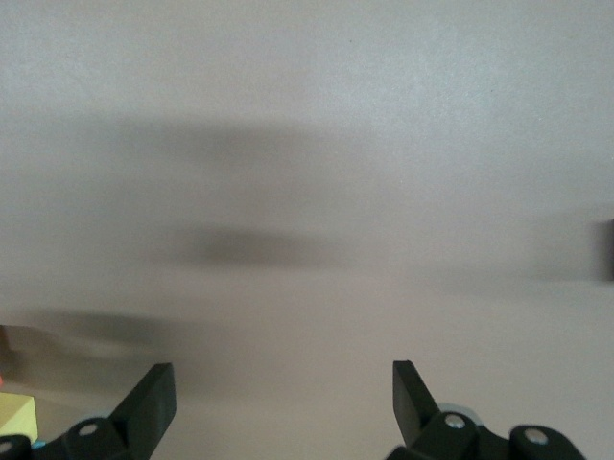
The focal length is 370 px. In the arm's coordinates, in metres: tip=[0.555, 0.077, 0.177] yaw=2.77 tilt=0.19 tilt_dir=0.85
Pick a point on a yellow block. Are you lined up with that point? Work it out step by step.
Yellow block: pixel (17, 411)
Spot straight below the gripper: (308, 239)
Error right in the image ≈ -0.305 m
Error up in the image ≈ -0.185 m
Image right, in the arm's axes = (cos(yaw), sin(yaw)) = (cos(2.77), sin(2.77)) = (-0.932, 0.363)
Image up, in the arm's axes = (-sin(yaw), cos(yaw)) = (-0.363, -0.932)
Move = error right * image right + error up * image up = -0.305 * (-0.932, 0.363) + (-0.185) * (-0.363, -0.932) = (0.351, 0.062) m
New position = tip + move = (0.555, 0.077) + (0.351, 0.062) = (0.906, 0.139) m
Length of the move = sqrt(0.351^2 + 0.062^2) = 0.356 m
Lined up (within 0.02 m)? 0.356 >= 0.02, so no
